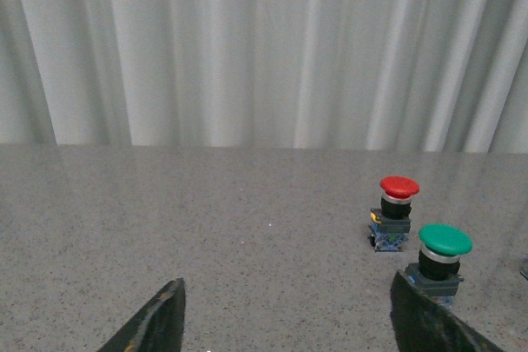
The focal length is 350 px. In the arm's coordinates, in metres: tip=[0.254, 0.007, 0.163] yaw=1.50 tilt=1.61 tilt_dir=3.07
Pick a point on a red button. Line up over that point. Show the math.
Red button: at (397, 211)
Going straight down, the gripper lands: below the image
Gap right in the image ≈ 0.145 m
Gap up in the image ≈ 0.237 m
Image right, in the arm's axes = (cos(yaw), sin(yaw)) = (cos(1.50), sin(1.50)) = (0.071, 0.997)
Image up, in the arm's axes = (-sin(yaw), cos(yaw)) = (-0.997, 0.071)
Move = gap right × image right + gap up × image up = 0.145 × (0.071, 0.997) + 0.237 × (-0.997, 0.071) = (-0.226, 0.161) m
Target = tip + move = (0.254, 0.007) + (-0.226, 0.161) = (0.028, 0.168) m
Distance to move = √((-0.226)² + 0.161²) = 0.277 m
Lined up before the move (within 0.02 m)? 0.277 ≥ 0.02, so no
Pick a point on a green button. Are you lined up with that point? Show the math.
Green button: at (444, 250)
Going straight down, the gripper lands: below the image
Gap right in the image ≈ 0.140 m
Gap up in the image ≈ 0.138 m
Image right, in the arm's axes = (cos(yaw), sin(yaw)) = (cos(1.50), sin(1.50)) = (0.071, 0.997)
Image up, in the arm's axes = (-sin(yaw), cos(yaw)) = (-0.997, 0.071)
Move = gap right × image right + gap up × image up = 0.140 × (0.071, 0.997) + 0.138 × (-0.997, 0.071) = (-0.128, 0.149) m
Target = tip + move = (0.254, 0.007) + (-0.128, 0.149) = (0.126, 0.156) m
Distance to move = √((-0.128)² + 0.149²) = 0.196 m
Lined up (within 0.02 m)? 0.196 ≥ 0.02, so no
